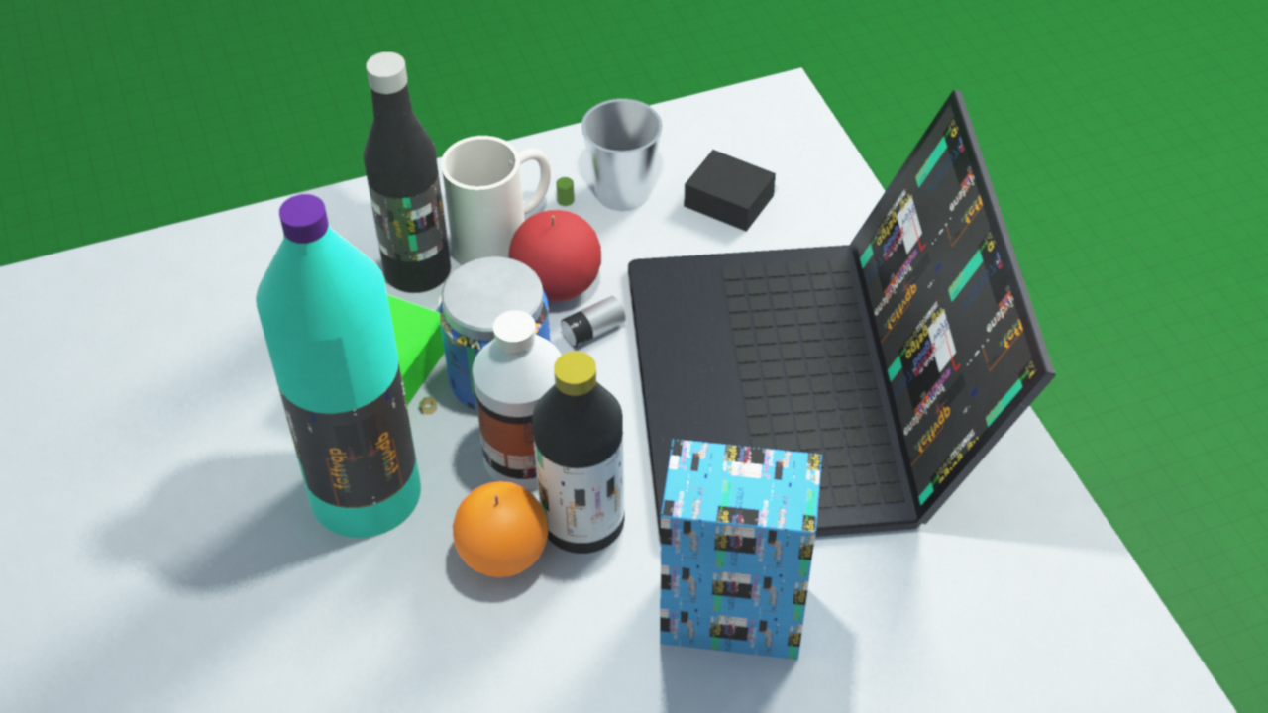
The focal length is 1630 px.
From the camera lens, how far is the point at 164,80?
2969mm

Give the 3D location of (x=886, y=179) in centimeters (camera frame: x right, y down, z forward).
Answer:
(43.2, -30.3, 278.7)

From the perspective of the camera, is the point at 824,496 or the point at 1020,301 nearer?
the point at 1020,301

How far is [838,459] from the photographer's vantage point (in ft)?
4.234

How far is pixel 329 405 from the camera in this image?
113.6 cm

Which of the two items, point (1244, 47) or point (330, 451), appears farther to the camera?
point (1244, 47)

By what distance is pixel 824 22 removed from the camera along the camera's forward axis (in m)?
3.067

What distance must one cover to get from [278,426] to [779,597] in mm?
455

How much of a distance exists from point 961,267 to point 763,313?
7.80 inches

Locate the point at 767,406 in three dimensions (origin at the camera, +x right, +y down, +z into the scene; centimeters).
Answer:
(10.9, 4.1, 132.8)

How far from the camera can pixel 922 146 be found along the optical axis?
1.352 m

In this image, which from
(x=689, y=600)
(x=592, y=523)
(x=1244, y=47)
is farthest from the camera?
(x=1244, y=47)

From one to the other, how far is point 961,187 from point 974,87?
1735 mm

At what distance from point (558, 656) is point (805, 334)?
1.188 feet

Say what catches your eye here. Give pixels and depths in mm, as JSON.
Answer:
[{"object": "block", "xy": [729, 189], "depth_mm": 1469}, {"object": "laptop", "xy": [854, 344], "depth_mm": 1369}]

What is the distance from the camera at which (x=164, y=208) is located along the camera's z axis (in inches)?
108.38

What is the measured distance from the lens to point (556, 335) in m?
1.395

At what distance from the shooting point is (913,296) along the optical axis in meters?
1.321
